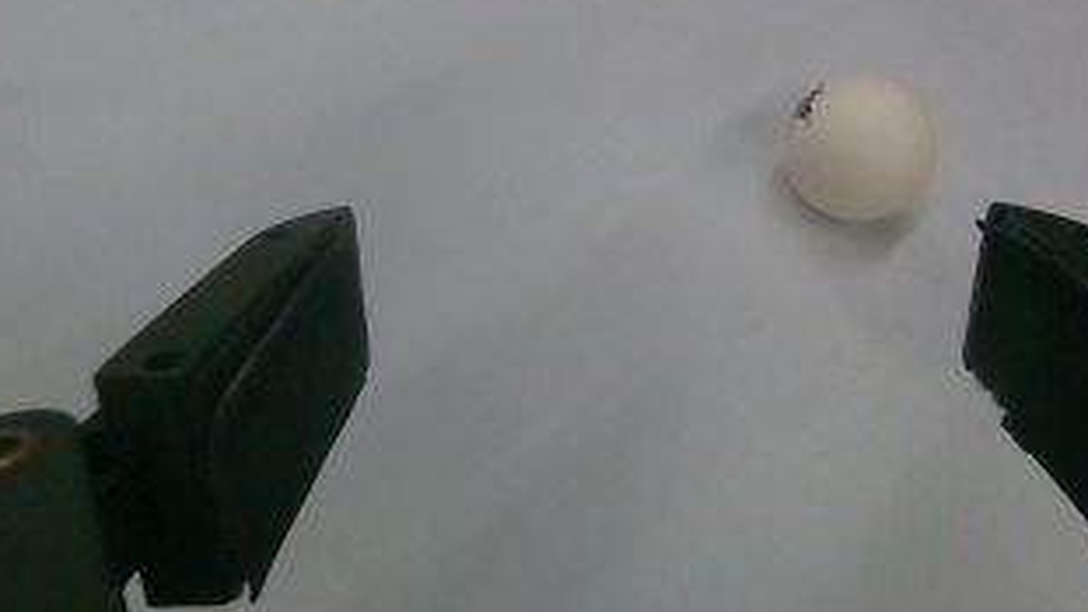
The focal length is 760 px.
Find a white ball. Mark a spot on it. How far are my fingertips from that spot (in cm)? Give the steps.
Where the fingertips would meet: pixel (656, 250), depth ≈ 11.4 cm
White ball: pixel (862, 131), depth ≈ 19.4 cm
Forward = object depth - fingertip depth = 19.4 - 11.4 = 8.0 cm
Right of the fingertips ≈ 5.9 cm
Down from the fingertips ≈ -2.5 cm
Total distance = √(forward² + right² + down²) = √(8.0² + 5.9² + (-2.5)²) = 10.2 cm
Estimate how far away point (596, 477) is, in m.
0.167
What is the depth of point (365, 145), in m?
0.211
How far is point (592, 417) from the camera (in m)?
0.175
